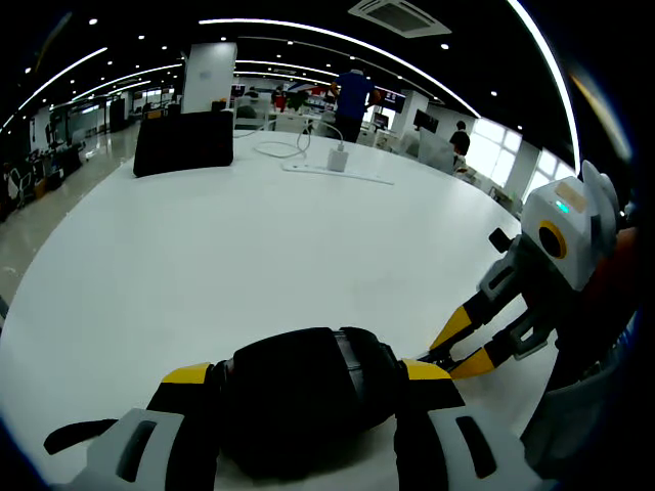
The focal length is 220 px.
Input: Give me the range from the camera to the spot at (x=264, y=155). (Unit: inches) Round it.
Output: 20
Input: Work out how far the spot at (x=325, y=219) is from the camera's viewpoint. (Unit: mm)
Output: 305
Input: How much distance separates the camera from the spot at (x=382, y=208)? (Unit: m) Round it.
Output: 0.39
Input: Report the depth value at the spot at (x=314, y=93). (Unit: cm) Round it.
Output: 482
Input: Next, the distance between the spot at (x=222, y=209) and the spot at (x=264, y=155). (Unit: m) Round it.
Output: 0.31
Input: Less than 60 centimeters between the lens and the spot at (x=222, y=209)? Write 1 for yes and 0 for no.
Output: 1
